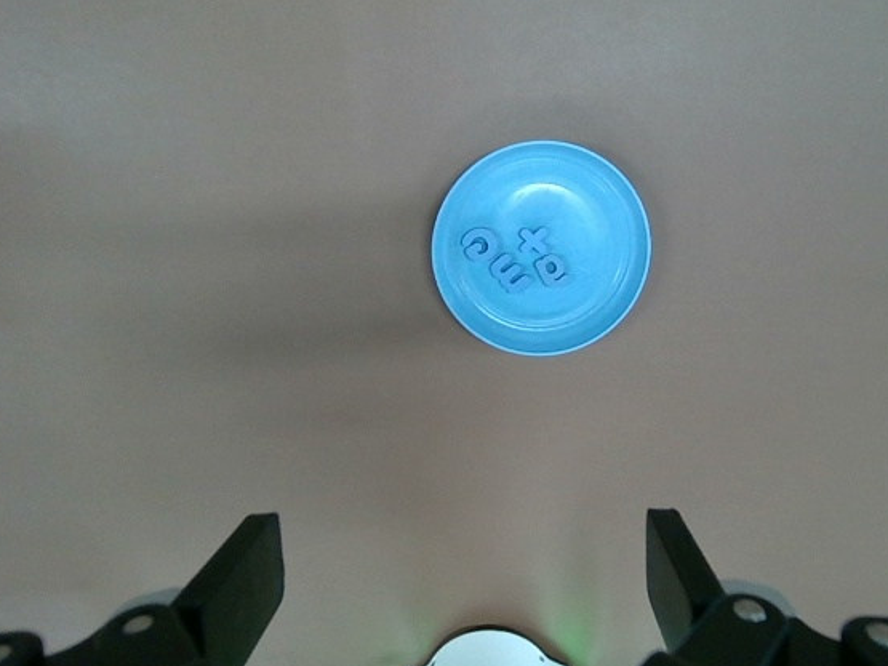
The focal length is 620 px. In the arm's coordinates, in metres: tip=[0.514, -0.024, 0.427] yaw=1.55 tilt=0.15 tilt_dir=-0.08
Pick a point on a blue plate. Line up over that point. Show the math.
Blue plate: at (541, 232)
Going straight down, the gripper lands at: (491, 240)
Error right in the image ≈ 0.046 m
Error up in the image ≈ 0.006 m
Image right, in the arm's axes = (cos(yaw), sin(yaw)) = (cos(1.55), sin(1.55)) = (0.021, 1.000)
Image up, in the arm's axes = (-sin(yaw), cos(yaw)) = (-1.000, 0.021)
Move = error right × image right + error up × image up = 0.046 × (0.021, 1.000) + 0.006 × (-1.000, 0.021) = (-0.005, 0.046) m
Target = tip + move = (0.514, -0.024) + (-0.005, 0.046) = (0.509, 0.022) m
Distance to move = √((-0.005)² + 0.046²) = 0.046 m
Lined up already (within 0.02 m)? 0.046 ≥ 0.02, so no
